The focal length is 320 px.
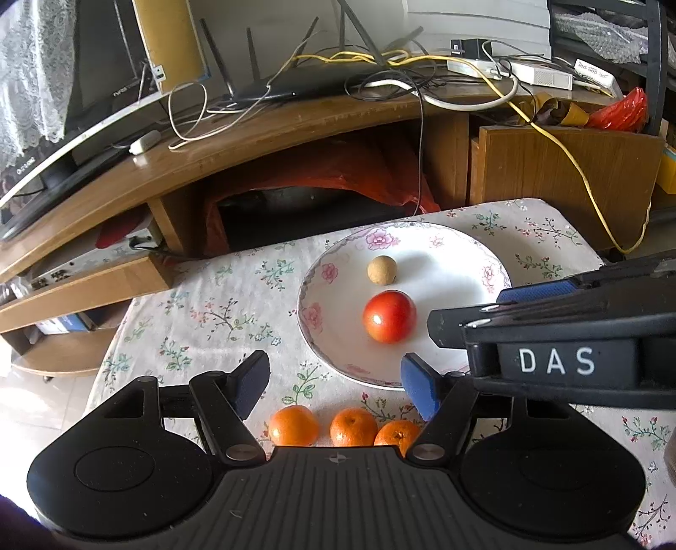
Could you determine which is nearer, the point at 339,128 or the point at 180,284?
the point at 339,128

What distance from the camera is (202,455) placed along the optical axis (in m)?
0.057

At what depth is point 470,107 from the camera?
29.5cm

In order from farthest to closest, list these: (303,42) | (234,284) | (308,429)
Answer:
(303,42), (234,284), (308,429)

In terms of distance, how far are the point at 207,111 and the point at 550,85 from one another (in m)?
0.583

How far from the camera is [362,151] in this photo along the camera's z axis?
0.442m

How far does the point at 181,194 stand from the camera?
1.248 ft

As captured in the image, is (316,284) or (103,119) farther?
(103,119)

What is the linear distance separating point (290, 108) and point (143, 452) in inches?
16.16

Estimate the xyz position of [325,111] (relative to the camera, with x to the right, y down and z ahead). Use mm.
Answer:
(-13, -198, 321)

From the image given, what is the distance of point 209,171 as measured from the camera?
303 mm

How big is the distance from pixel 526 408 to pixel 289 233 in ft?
1.310

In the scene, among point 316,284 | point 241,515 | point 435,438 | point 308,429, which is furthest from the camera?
point 316,284

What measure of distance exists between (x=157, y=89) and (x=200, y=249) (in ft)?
0.969

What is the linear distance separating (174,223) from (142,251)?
5.6 cm

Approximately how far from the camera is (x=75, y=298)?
13.89 inches

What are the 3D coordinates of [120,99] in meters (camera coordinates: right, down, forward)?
(-0.375, -0.322, 0.377)

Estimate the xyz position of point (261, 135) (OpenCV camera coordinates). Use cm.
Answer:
(-8.0, -15.8, 30.0)

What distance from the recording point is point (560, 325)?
50 millimetres

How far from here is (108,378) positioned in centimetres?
26.7

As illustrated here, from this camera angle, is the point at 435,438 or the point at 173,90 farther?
the point at 173,90

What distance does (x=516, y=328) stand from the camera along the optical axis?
6.2cm

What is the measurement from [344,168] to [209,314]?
0.837 ft
